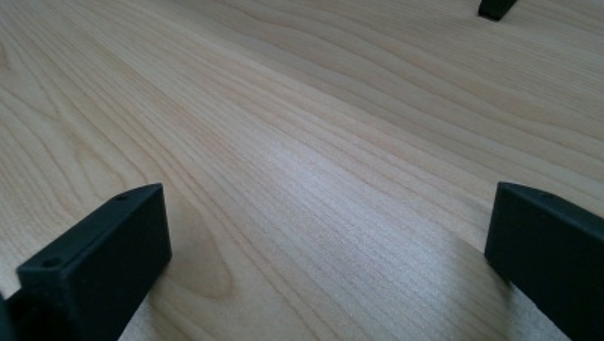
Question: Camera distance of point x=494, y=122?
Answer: About 18.1 cm.

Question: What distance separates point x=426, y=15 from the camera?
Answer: 24.6 cm from the camera.

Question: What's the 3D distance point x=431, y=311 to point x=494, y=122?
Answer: approx 11.4 cm

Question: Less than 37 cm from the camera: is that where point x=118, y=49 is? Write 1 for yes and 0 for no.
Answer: 1

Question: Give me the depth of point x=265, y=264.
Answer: Approximately 13.0 cm.

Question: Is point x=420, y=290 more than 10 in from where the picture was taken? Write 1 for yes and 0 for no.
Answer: 0

